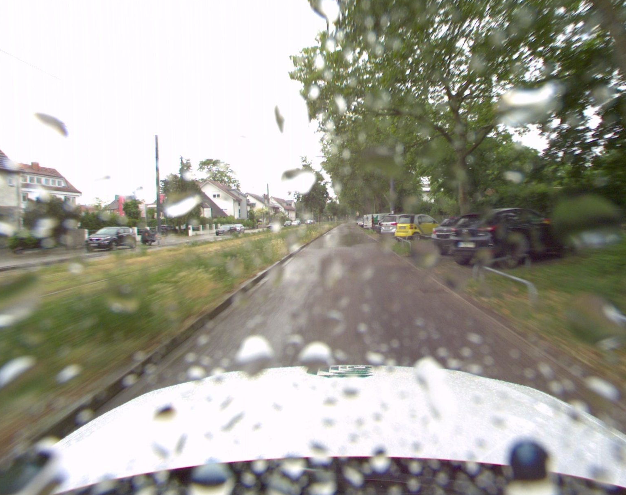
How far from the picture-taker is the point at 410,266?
38.9 ft

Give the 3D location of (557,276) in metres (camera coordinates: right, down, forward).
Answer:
(4.74, 0.55, 7.48)

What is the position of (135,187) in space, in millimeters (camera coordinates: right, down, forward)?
(-18223, -6173, 41818)

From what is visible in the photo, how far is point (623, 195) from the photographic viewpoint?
13005mm

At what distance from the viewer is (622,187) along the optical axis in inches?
518

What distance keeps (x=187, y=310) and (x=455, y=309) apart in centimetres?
417

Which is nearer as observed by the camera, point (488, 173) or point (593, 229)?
point (593, 229)

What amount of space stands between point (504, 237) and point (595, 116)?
29.5ft

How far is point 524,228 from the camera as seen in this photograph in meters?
10.2

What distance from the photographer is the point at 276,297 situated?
7.75 meters

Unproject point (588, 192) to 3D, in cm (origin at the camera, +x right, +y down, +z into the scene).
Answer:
(1034, -203, 1424)

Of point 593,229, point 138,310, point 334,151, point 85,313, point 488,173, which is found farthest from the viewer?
point 334,151

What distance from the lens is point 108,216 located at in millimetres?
36205

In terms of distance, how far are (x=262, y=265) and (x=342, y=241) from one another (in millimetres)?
14894

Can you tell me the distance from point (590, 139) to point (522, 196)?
5116mm

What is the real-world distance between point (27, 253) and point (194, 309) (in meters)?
25.9

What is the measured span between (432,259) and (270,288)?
6283 millimetres

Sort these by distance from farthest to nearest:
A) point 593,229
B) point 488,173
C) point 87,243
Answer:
point 488,173
point 87,243
point 593,229

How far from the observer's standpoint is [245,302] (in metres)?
7.42

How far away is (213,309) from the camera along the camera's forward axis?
665 centimetres

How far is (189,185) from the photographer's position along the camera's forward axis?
54183 mm

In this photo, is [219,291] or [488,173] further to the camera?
[488,173]

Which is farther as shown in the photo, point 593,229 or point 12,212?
point 12,212
